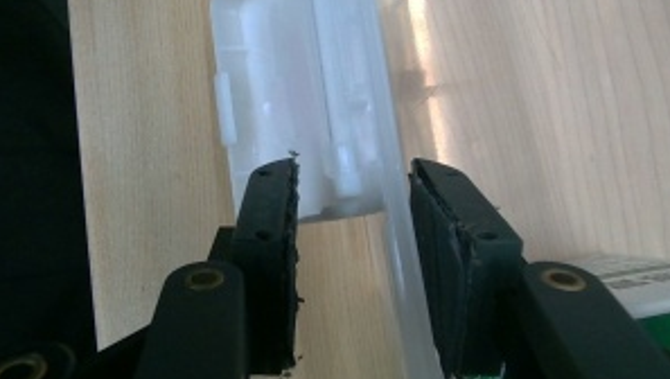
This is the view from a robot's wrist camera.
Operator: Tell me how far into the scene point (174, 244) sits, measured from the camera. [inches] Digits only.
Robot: 7.0
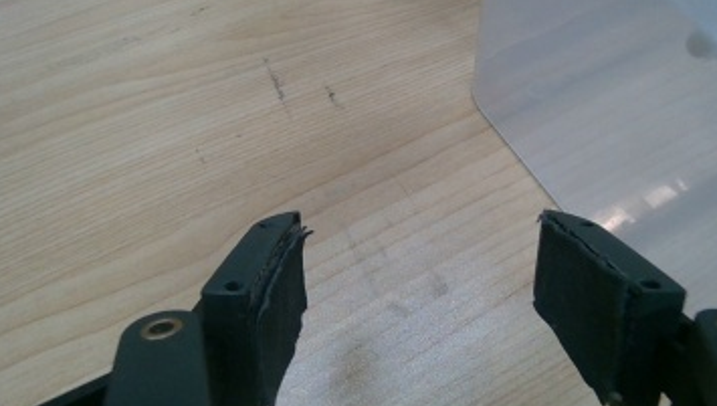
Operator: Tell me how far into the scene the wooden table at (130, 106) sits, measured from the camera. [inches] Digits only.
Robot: 8.4
